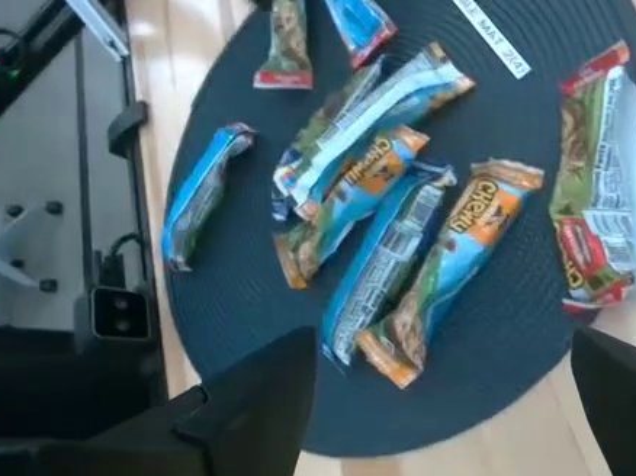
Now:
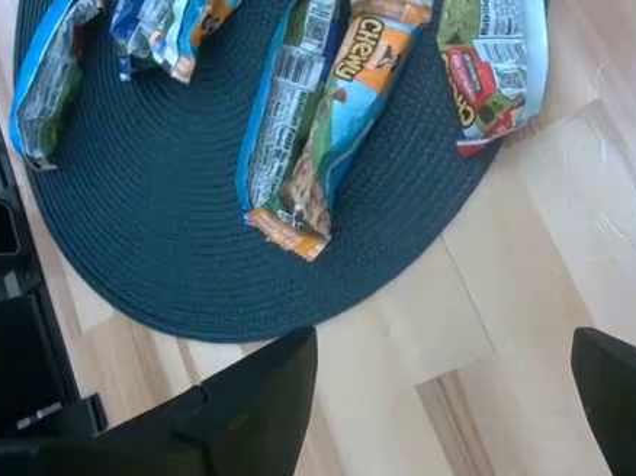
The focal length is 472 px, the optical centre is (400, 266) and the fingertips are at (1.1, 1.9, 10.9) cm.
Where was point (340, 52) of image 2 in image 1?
[455, 208]
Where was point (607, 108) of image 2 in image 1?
out of view
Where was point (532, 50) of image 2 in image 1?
out of view
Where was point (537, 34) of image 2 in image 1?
out of view
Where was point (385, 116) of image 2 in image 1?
[491, 265]
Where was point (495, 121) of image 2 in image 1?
[604, 289]
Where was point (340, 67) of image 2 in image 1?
[454, 220]
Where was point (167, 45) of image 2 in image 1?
[297, 186]
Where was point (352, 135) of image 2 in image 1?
[457, 280]
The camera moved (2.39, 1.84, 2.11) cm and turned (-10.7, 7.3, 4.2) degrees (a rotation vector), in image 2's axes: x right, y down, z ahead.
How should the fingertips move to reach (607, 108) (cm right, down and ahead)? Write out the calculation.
Same point in image 1: out of view, so can't triangulate
Depth by eye ≈ 19.5 cm
Right of the camera = (x − centre x) × depth ÷ focal length = (607 − 400) × 19.5 ÷ 472 = 8.6 cm
Down from the camera = (y − centre y) × depth ÷ focal length = (108 − 266) × 19.5 ÷ 472 = -6.5 cm
From the fingertips = (right, down, depth) − fingertips = (8.6, -6.5, 19.5) − (1.1, 1.9, 10.9) = (7.5, -8.4, 8.6) cm
Between the fingers? no
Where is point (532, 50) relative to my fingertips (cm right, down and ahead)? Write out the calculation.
Same point in image 1: out of view, so can't triangulate
Depth by eye ≈ 19.0 cm
Right of the camera = (x − centre x) × depth ÷ focal length = (532 − 400) × 19.0 ÷ 472 = 5.3 cm
Down from the camera = (y − centre y) × depth ÷ focal length = (50 − 266) × 19.0 ÷ 472 = -8.7 cm
From the fingertips = (right, down, depth) − fingertips = (5.3, -8.7, 19.0) − (1.1, 1.9, 10.9) = (4.2, -10.6, 8.1) cm
Between the fingers? no
